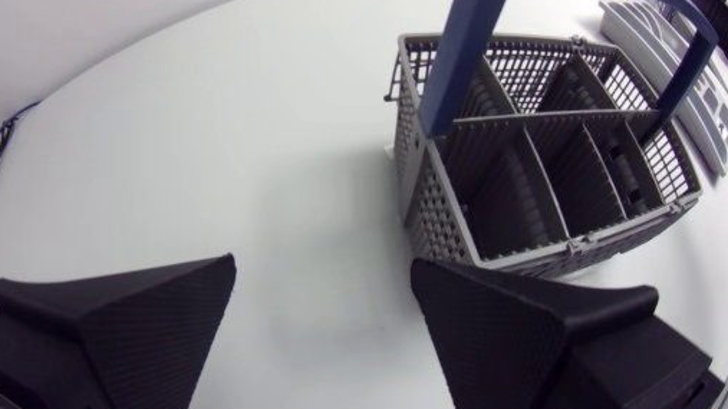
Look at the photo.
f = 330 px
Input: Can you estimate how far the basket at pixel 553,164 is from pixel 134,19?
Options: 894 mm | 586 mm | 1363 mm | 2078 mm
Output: 586 mm
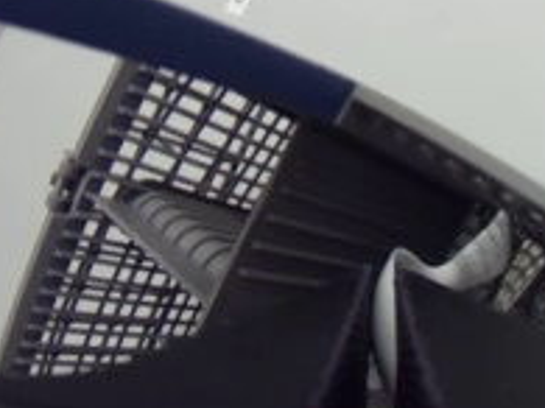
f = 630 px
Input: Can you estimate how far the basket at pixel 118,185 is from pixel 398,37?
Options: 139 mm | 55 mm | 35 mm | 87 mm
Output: 139 mm
